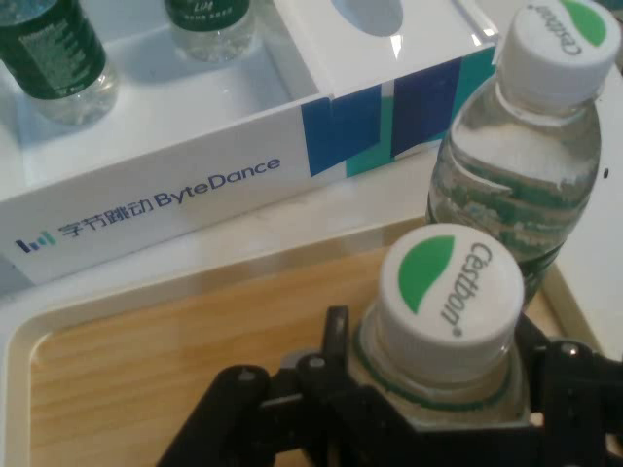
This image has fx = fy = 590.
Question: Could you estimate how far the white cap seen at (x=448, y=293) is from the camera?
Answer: 14.1 cm

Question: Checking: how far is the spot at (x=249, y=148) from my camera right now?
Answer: 32.8 cm

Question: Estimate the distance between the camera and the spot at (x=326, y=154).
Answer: 35.5 cm

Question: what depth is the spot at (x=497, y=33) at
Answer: 32.8 cm

